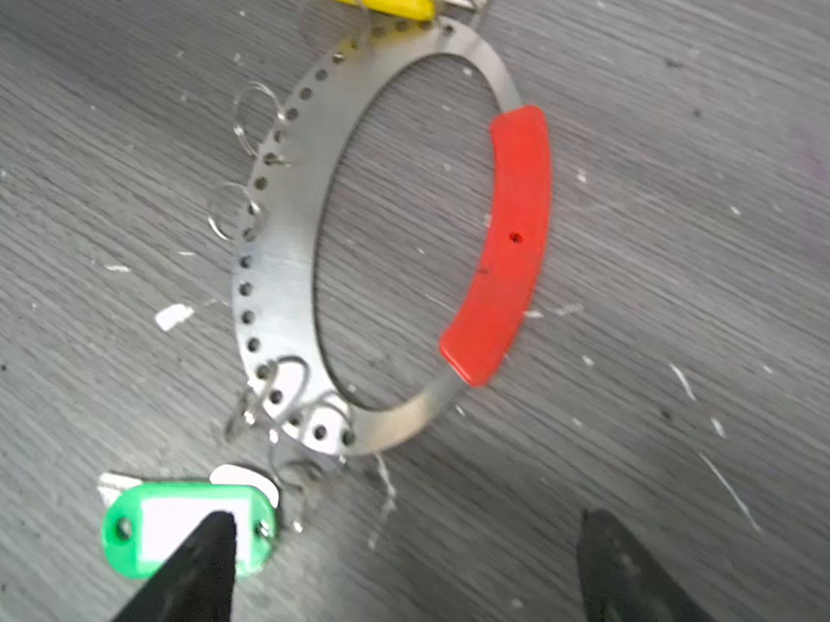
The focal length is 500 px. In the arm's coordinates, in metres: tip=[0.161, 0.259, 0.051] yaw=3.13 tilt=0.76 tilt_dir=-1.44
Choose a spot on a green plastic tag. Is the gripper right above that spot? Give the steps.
Green plastic tag: pixel (126, 541)
Spot straight below the gripper: (427, 496)
Offset right in the image ≈ -0.084 m
Offset up in the image ≈ -0.011 m
Image right, in the arm's axes = (cos(yaw), sin(yaw)) = (cos(3.13), sin(3.13)) = (-1.000, 0.012)
Image up, in the arm's axes = (-sin(yaw), cos(yaw)) = (-0.012, -1.000)
Move = offset right * image right + offset up * image up = -0.084 * (-1.000, 0.012) + (-0.011) * (-0.012, -1.000) = (0.084, 0.010) m
Goal = tip + move = (0.161, 0.259) + (0.084, 0.010) = (0.245, 0.269) m
Length of the move = sqrt(0.084^2 + 0.010^2) = 0.085 m
Lined up (within 0.02 m)? 0.085 >= 0.02, so no
